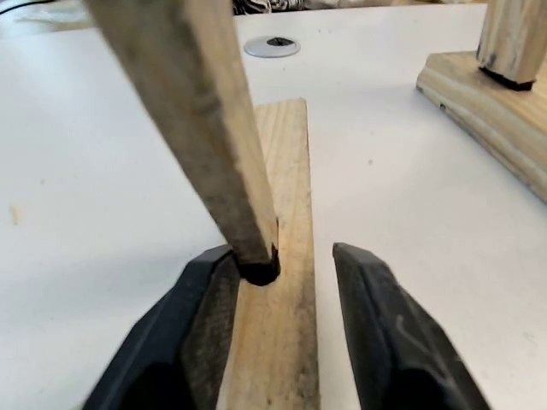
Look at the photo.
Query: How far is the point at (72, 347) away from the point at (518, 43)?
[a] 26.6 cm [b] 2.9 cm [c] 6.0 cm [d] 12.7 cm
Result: a
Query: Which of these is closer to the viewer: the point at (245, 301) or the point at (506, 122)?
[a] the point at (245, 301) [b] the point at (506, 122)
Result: a
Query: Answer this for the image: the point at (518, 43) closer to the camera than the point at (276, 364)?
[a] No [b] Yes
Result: a
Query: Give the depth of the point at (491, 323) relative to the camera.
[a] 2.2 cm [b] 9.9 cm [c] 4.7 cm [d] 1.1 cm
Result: b
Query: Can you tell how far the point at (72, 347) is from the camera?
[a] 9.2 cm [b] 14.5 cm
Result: a
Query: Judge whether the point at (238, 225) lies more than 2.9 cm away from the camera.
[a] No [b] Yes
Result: b
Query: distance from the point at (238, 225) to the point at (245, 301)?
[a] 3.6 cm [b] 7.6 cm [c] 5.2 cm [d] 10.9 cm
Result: a
